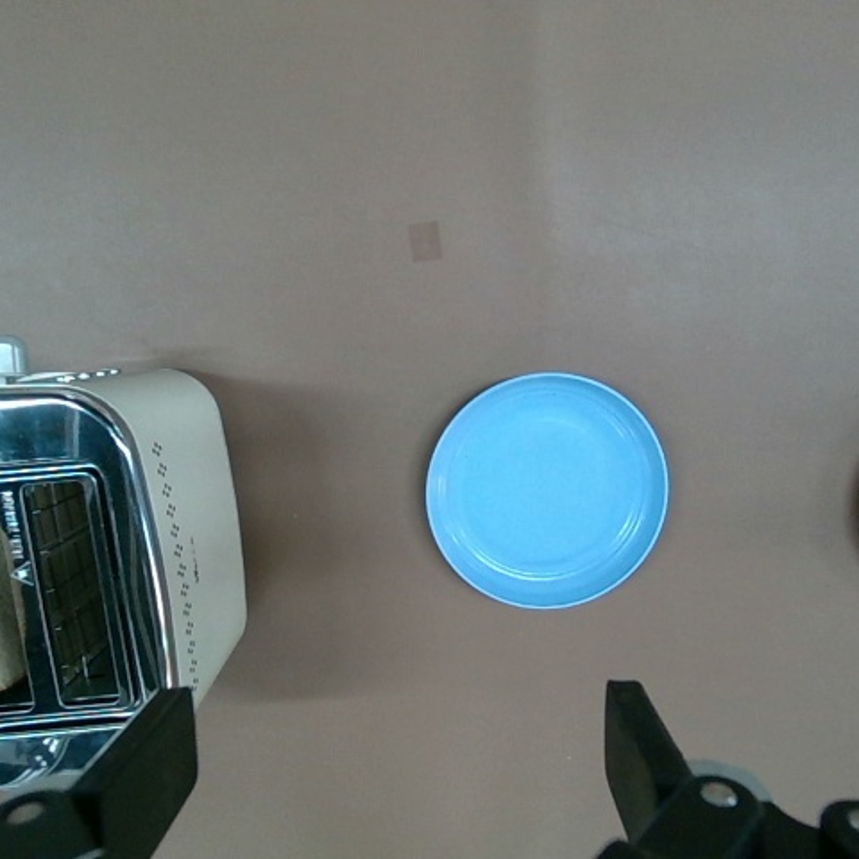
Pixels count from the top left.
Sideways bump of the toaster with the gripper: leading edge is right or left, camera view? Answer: left
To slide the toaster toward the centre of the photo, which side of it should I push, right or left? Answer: left
